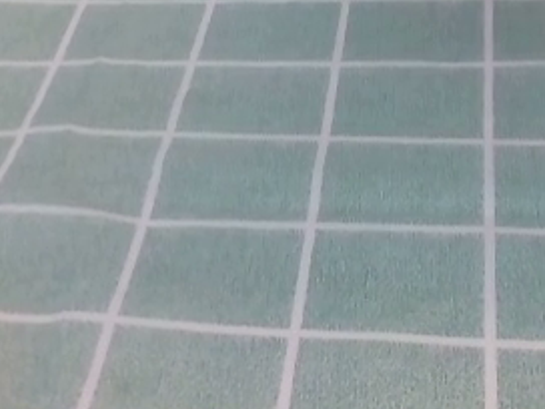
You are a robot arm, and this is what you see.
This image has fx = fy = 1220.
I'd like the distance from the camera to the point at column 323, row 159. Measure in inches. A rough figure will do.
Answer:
Around 14 inches.
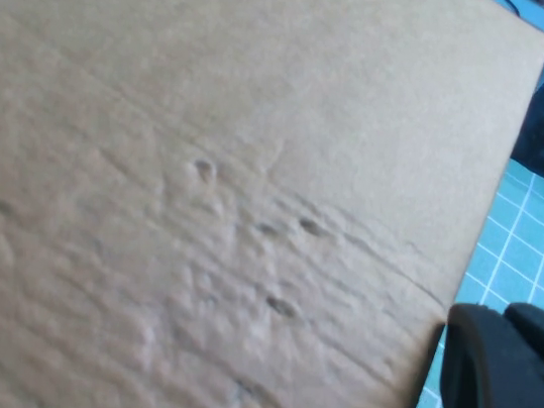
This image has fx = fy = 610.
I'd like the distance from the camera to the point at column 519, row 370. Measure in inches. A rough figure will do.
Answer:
Around 3 inches.
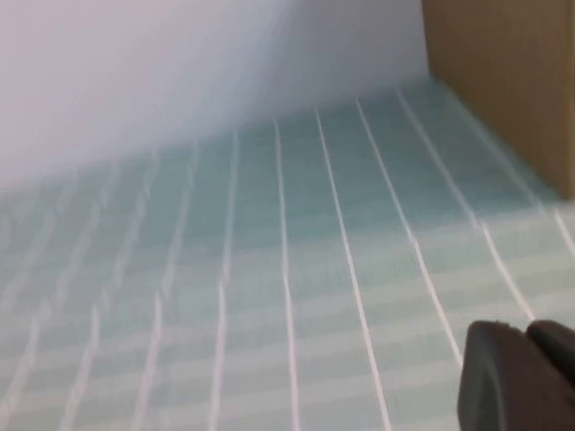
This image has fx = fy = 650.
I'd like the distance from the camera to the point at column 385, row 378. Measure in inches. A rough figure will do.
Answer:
Around 14 inches.
